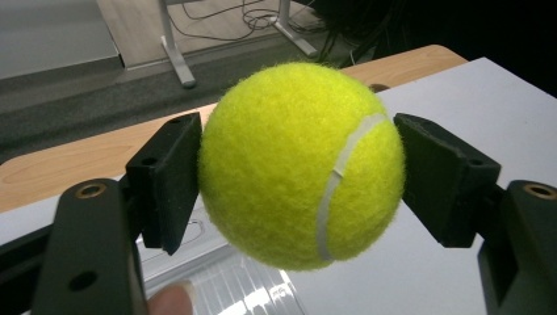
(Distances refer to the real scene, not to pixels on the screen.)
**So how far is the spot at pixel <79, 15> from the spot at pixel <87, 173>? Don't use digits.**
one hundred fifty centimetres

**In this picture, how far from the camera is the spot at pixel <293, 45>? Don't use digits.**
one hundred eighty-nine centimetres

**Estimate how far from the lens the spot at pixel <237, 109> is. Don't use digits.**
nine centimetres

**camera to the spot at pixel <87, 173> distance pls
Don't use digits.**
thirty-four centimetres

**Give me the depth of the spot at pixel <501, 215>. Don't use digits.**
seven centimetres

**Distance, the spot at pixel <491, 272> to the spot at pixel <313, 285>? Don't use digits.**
twenty centimetres

